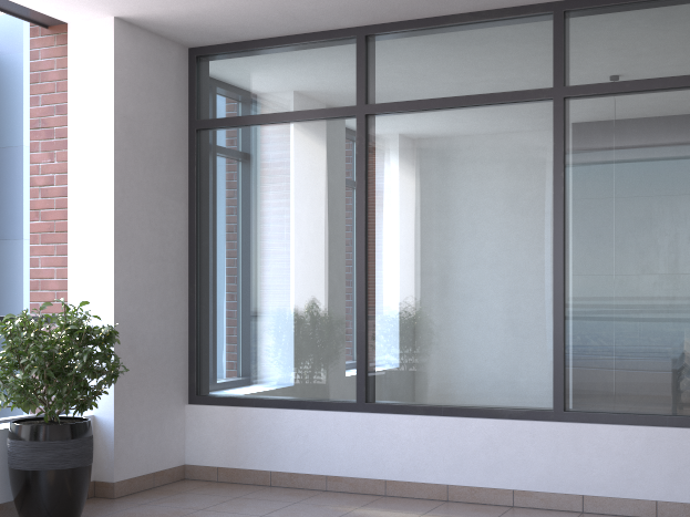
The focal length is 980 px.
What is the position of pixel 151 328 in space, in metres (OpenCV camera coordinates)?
(-1.23, 0.44, 6.25)

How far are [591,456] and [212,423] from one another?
2492 mm

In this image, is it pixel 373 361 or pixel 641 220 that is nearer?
pixel 641 220

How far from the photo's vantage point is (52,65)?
244 inches

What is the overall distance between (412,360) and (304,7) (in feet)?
7.17

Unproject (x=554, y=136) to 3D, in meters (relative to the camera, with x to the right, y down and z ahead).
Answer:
(1.20, -0.69, 5.63)

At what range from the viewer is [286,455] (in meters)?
6.22

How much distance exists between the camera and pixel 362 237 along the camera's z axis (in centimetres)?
611

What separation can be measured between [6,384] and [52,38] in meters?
2.34

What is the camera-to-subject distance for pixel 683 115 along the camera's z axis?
536 centimetres

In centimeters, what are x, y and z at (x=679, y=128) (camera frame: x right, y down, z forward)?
(182, -71, 537)

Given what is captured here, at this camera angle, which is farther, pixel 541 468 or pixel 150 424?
pixel 150 424

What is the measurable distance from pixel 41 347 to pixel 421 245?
2296 millimetres

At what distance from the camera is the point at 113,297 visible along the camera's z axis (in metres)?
5.92

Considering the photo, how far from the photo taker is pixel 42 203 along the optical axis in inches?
243

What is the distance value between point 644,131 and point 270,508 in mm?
2982

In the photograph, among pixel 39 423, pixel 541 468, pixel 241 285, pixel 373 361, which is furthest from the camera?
pixel 241 285

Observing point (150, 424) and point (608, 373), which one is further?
point (150, 424)

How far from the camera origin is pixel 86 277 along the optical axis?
6012 mm

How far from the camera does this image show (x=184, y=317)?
6581 mm

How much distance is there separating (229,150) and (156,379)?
5.19 ft

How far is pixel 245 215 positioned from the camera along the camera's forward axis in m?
6.50

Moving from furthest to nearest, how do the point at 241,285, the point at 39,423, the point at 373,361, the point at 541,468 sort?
the point at 241,285 → the point at 373,361 → the point at 541,468 → the point at 39,423
